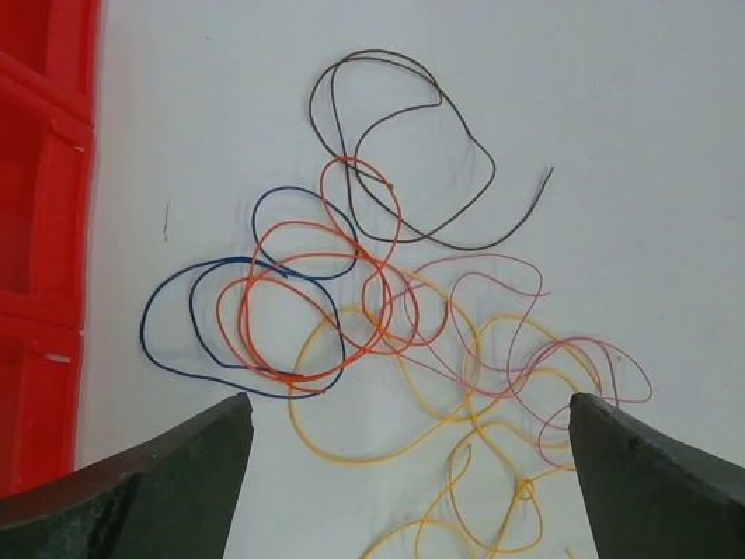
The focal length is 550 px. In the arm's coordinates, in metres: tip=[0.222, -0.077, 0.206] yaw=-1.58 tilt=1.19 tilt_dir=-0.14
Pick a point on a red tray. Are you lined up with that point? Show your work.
Red tray: pixel (21, 364)
Spot straight below the gripper: (310, 459)
Gap right in the image ≈ -0.144 m
Gap up in the image ≈ 0.039 m
Image right, in the arm's axes = (cos(yaw), sin(yaw)) = (cos(-1.58), sin(-1.58)) = (-0.009, -1.000)
Image up, in the arm's axes = (-sin(yaw), cos(yaw)) = (1.000, -0.009)
Move = gap right × image right + gap up × image up = -0.144 × (-0.009, -1.000) + 0.039 × (1.000, -0.009) = (0.040, 0.144) m
Goal = tip + move = (0.222, -0.077) + (0.040, 0.144) = (0.262, 0.067) m
Distance to move = √(0.040² + 0.144²) = 0.149 m
Lined up (within 0.02 m)? 0.149 ≥ 0.02, so no
